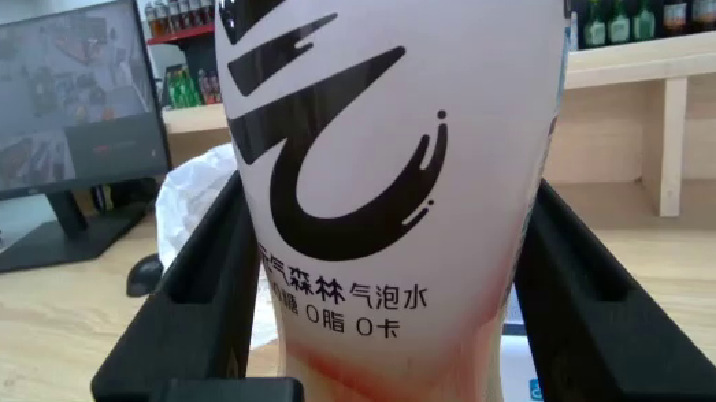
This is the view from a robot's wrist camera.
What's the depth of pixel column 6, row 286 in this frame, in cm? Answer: About 71.0 cm
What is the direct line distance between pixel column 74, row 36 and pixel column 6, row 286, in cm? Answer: About 42.1 cm
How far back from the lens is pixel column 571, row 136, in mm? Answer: About 604 mm
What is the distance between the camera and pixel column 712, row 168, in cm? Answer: About 55.3 cm
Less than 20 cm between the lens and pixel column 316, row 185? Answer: Yes
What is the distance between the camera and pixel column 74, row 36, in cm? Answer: About 71.1 cm
